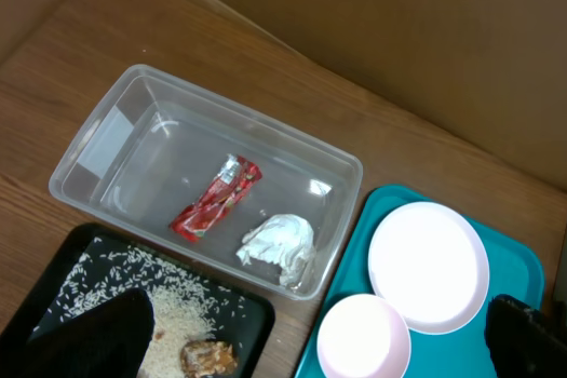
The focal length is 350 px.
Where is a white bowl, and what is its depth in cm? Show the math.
Pixel: (429, 268)
Opposite edges: (383, 220), (476, 313)
Apparent size = sqrt((476 - 383)^2 + (313 - 220)^2) = 132 px
Real size: about 18.9 cm
Distance from the camera = focal length * real size / apparent size = 350 * 18.9 / 132 = 50.1 cm
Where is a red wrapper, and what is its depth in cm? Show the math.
Pixel: (239, 174)
Opposite edges: (184, 237), (249, 161)
Apparent size = sqrt((249 - 184)^2 + (237 - 161)^2) = 100 px
Real size: about 13.0 cm
Distance from the camera = focal length * real size / apparent size = 350 * 13.0 / 100 = 45.5 cm
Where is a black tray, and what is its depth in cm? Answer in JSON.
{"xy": [93, 239], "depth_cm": 45.6}
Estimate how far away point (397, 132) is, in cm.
58.7
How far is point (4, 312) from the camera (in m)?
0.416
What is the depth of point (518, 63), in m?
0.428
